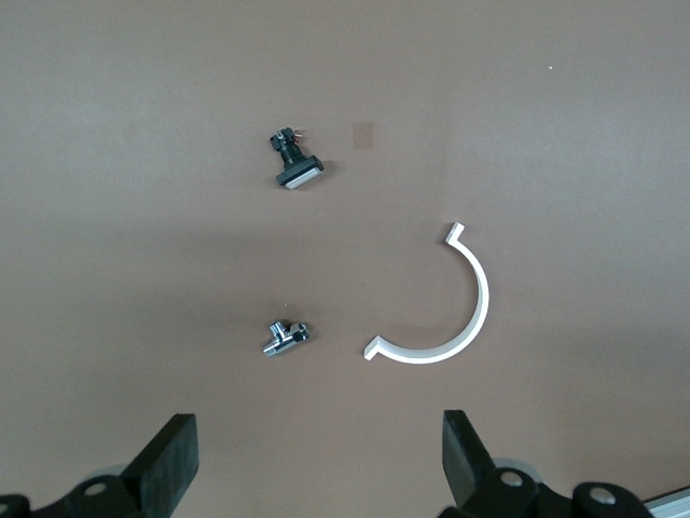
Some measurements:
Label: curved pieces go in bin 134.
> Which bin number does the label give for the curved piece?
The label says it goes in bin 134.
> please estimate depth for the point at column 246, row 66
[millimetres]
About 478 mm.
> I'd like the distance from the camera to the point at column 530, row 213. [millimetres]
About 477 mm.
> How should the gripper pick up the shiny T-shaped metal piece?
Close the fingers firmly across its straight bar, since the smooth metal could slip or roll.
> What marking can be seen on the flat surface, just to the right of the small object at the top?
There is a faint, slightly darker square patch on the surface.
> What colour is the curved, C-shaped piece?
White
> The silver fitting @ column 286, row 338 is how far from the camera? [millimetres]
About 514 mm.
